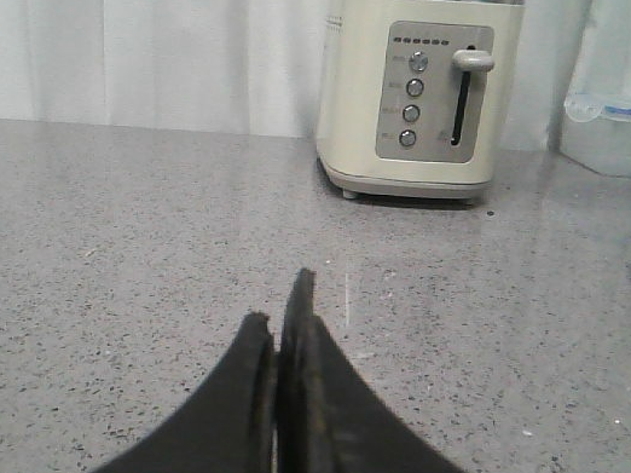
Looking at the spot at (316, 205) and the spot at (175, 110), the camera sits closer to the spot at (316, 205).
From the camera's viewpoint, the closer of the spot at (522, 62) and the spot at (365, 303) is the spot at (365, 303).
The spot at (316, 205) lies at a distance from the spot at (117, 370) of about 27.0 cm.
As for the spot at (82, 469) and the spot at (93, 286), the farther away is the spot at (93, 286).
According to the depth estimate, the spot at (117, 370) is 27.2 cm from the camera.
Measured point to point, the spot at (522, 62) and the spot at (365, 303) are 50.3 cm apart.
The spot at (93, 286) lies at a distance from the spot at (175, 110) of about 43.2 cm.
